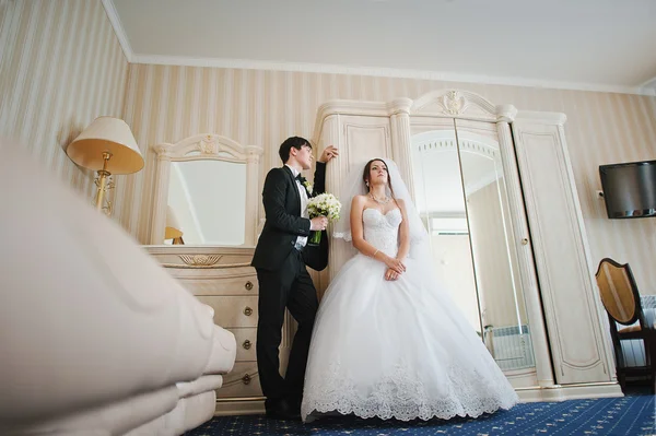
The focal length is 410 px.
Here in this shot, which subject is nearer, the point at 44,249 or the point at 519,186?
the point at 44,249

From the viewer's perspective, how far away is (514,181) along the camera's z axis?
340 centimetres

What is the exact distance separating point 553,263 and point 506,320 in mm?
609

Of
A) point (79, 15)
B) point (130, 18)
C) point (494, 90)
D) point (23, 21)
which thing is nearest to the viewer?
point (23, 21)

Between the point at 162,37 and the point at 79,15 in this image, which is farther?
the point at 162,37

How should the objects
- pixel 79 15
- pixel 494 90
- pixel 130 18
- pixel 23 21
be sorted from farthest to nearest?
pixel 494 90, pixel 130 18, pixel 79 15, pixel 23 21

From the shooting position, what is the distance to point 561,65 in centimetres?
493

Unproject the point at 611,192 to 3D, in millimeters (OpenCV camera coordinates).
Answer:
(3201, -284, 4664)

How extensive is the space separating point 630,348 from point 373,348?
2.88 metres

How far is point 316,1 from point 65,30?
7.00 ft

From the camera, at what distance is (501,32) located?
14.4 feet

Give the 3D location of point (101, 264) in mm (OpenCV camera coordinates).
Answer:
(-290, 60, 529)

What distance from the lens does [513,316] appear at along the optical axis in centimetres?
310

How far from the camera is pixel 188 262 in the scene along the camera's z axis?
3080 mm

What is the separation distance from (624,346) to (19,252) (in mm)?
4416

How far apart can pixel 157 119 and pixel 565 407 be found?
4227mm

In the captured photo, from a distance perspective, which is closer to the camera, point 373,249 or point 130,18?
point 373,249

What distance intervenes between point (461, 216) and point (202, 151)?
258 centimetres

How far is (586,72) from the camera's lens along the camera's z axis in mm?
5082

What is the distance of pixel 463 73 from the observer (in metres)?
5.00

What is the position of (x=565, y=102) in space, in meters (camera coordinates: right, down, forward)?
(2.98, -1.45, 5.18)

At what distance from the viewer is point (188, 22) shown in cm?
407

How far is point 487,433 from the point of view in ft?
5.50
